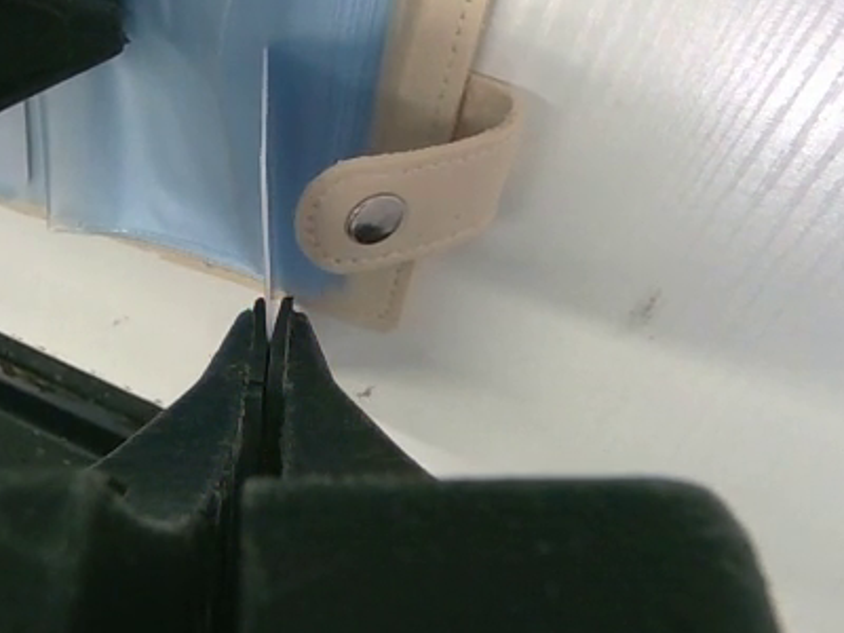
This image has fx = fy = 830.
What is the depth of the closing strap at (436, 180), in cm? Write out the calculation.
Actual size ≈ 4.2 cm
Opposite edges: (314, 258), (520, 127)
Apparent size = √((520 - 314)² + (258 - 127)²) = 244 px
Depth = focal length · actual size / apparent size = 830 · 4.2 / 244 = 14.3 cm
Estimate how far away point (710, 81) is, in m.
0.137
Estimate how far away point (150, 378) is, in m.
0.220
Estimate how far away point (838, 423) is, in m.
0.159
